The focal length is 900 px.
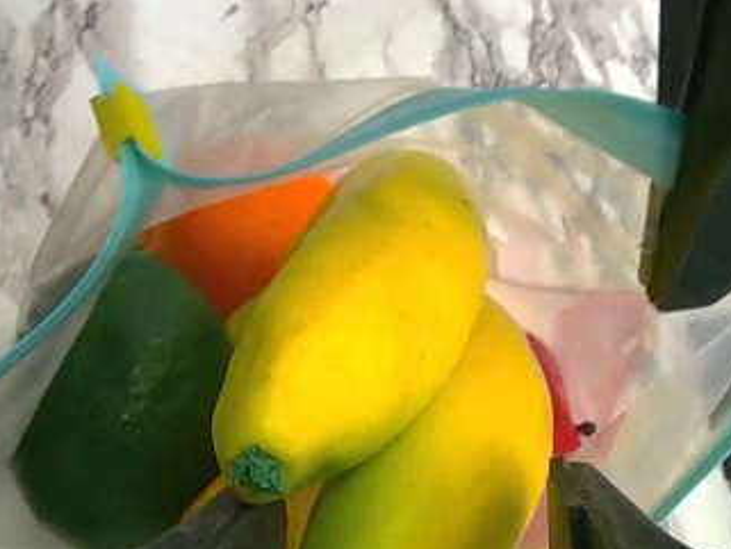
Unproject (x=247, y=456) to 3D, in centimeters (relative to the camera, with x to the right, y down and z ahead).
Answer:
(-1.6, 2.5, 12.4)

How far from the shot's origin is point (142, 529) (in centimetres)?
19.7

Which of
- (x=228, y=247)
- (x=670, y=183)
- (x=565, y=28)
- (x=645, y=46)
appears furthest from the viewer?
(x=645, y=46)

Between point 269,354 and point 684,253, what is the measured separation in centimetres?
7.3

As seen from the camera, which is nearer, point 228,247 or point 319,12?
point 228,247

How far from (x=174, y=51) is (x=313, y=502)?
0.305 meters

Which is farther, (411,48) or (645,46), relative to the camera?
(645,46)

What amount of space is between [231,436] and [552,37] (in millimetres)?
487

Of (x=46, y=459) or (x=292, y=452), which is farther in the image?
(x=46, y=459)

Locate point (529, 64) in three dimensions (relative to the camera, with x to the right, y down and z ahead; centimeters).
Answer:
(9.9, -12.5, 54.3)

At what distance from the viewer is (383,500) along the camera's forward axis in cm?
13.6

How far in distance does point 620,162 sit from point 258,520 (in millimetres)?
86

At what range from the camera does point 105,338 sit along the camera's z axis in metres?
0.198

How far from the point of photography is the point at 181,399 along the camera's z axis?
0.642 feet

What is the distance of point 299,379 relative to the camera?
13.0cm

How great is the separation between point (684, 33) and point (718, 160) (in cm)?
2.2

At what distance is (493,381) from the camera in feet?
0.506

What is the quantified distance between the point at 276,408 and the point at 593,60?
50.7 cm

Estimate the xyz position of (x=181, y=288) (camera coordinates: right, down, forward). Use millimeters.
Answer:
(-41, 4, 208)

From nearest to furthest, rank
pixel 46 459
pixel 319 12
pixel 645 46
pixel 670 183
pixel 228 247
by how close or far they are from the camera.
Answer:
pixel 670 183
pixel 46 459
pixel 228 247
pixel 319 12
pixel 645 46

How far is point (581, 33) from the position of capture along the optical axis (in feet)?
1.911

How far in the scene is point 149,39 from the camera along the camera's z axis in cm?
40.3

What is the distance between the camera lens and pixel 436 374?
144 mm
